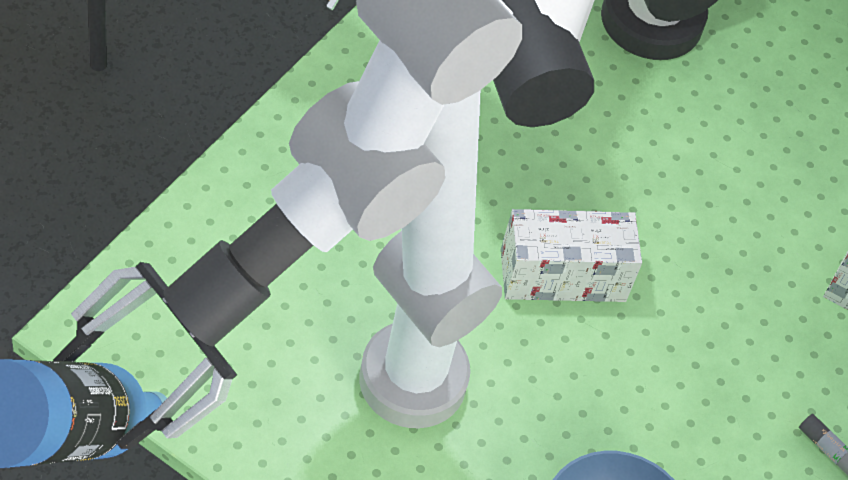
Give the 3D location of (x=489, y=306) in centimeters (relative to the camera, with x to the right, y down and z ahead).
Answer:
(6.0, 6.1, 170.1)

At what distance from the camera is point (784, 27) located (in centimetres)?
218.5

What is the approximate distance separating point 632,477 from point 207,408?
21.54 inches

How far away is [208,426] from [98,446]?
0.41 metres

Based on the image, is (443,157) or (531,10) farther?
(531,10)

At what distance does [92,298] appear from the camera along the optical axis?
143.3 centimetres

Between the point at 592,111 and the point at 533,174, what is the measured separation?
0.12 meters

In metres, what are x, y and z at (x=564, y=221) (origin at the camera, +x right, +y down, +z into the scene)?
(0.144, -0.019, 1.896)

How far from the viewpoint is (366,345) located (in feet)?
6.04

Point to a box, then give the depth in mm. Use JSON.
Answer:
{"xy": [570, 255], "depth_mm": 1874}

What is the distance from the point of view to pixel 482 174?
2.01 meters

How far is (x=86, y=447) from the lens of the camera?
4.510ft

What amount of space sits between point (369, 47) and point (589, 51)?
0.26m

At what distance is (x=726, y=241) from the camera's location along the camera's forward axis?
200.4 centimetres

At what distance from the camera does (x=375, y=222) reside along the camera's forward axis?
138.6 centimetres

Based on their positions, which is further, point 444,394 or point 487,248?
point 487,248

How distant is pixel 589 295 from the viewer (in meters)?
1.93
